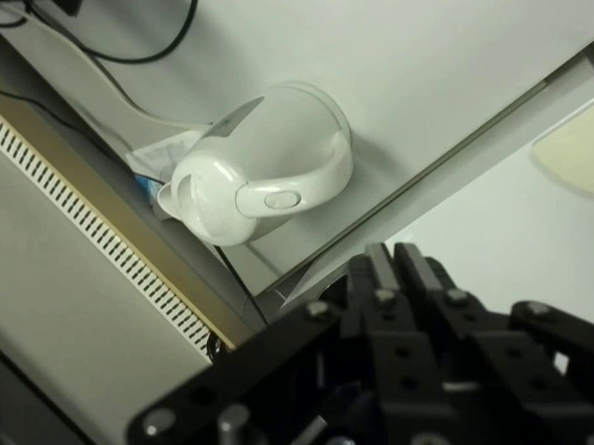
Where along the depth axis is the surface at (386, 102), counting from the camera, in cm? Roughly is fine. -> roughly 66 centimeters
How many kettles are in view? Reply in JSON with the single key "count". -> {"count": 1}
Please tell me the depth of the white kettle at pixel (280, 142) as seen from the camera. (Unit: cm) Roughly is fine. -> roughly 56 centimeters
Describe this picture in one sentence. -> A black gripper is in the foreground at the bottom, with a white electric kettle standing on a pale surface beyond it, near some cables and a long slotted strip.
nearer the camera? the surface at (555, 402) or the surface at (372, 49) -> the surface at (555, 402)
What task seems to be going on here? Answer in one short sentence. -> The gripper may be approaching the kettle to grasp it, though it isn't touching it yet.
